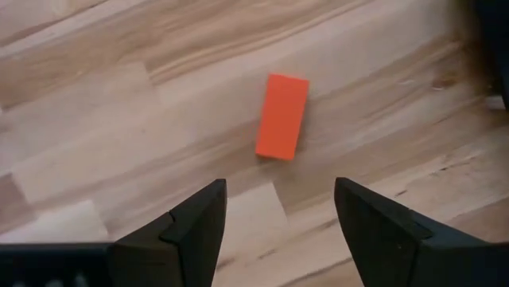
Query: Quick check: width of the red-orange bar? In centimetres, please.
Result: 3.0
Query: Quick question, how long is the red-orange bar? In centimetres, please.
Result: 6.1
